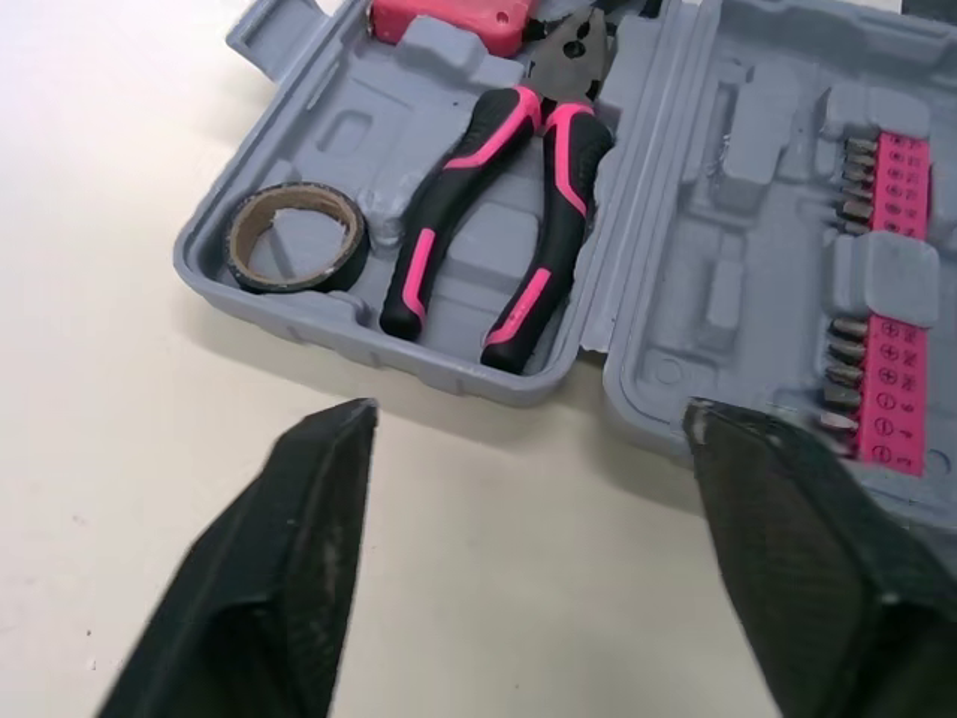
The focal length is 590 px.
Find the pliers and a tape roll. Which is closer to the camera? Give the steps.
Pliers: pixel (565, 71), depth ~ 21.0 cm
Tape roll: pixel (254, 216), depth ~ 18.0 cm
Compare the depths: 18.0 < 21.0
Closer: tape roll
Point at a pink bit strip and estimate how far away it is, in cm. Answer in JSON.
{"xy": [530, 105], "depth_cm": 19.5}
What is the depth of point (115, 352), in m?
0.17
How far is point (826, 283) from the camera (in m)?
0.18
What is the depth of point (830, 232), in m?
0.19
